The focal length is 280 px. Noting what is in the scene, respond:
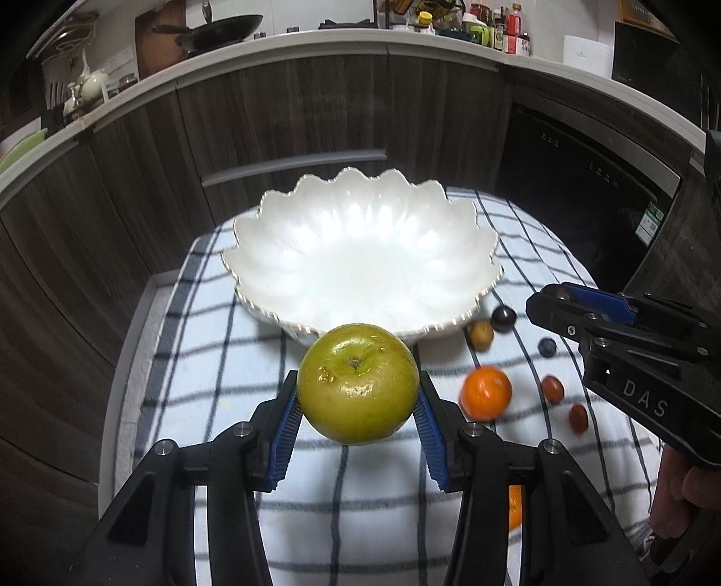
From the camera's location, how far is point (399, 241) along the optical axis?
35.0 cm

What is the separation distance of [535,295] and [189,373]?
11.55 inches

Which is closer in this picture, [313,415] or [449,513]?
[313,415]

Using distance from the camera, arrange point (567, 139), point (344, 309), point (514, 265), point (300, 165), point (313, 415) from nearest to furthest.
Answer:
point (313, 415)
point (344, 309)
point (514, 265)
point (567, 139)
point (300, 165)

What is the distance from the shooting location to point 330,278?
307 millimetres

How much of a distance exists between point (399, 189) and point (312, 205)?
121mm

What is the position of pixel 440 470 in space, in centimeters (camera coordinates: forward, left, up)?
(6.3, -2.3, -4.4)

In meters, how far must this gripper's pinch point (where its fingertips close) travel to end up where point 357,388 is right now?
0.04

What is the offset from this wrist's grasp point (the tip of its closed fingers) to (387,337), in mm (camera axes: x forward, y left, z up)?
(-27, -12, 23)

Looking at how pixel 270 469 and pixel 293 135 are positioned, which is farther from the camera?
pixel 293 135

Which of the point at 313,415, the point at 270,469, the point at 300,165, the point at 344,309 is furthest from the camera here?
the point at 300,165

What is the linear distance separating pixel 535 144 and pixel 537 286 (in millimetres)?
588

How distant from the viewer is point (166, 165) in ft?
2.07

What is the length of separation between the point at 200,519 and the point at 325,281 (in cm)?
27.0

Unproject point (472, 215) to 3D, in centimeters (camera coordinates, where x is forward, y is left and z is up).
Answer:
(29.5, -13.7, 10.8)

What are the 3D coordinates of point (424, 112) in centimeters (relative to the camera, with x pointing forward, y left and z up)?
(65.8, -20.2, 57.6)

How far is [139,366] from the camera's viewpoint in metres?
0.76

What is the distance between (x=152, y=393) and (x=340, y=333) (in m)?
0.24

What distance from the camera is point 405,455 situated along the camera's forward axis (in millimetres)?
190

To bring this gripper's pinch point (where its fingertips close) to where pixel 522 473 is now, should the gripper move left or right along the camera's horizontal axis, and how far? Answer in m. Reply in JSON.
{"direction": "right", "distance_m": 0.046}

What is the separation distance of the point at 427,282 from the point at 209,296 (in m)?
0.25

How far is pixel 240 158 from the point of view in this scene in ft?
2.27

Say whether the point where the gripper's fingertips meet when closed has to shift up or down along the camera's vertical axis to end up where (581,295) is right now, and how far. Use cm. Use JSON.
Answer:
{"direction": "up", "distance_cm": 4.2}

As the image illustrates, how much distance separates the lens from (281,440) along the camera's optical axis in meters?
0.07

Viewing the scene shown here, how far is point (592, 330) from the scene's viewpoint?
0.09m

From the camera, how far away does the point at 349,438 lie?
3.41 inches
